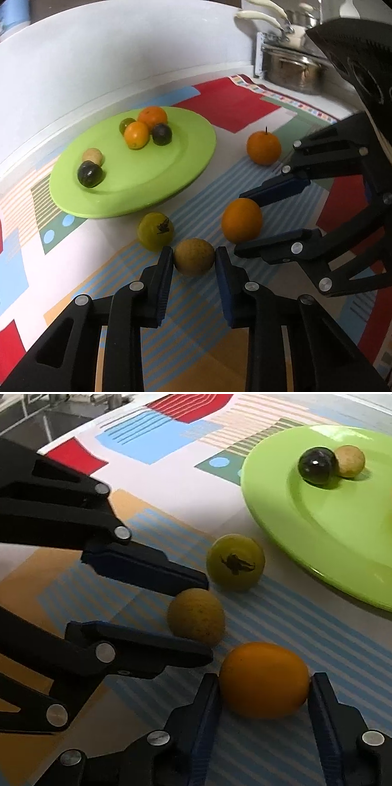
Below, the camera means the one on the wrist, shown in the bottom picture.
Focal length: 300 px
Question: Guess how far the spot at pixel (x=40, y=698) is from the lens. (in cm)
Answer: 7.7 cm

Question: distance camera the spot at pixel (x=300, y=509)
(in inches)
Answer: 7.1 in

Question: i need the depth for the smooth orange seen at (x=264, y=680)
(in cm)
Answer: 9.8 cm

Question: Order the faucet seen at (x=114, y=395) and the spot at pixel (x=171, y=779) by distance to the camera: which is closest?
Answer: the spot at pixel (x=171, y=779)

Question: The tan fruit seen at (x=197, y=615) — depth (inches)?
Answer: 4.9 in

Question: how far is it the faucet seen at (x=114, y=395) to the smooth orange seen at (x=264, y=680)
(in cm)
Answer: 47.4 cm

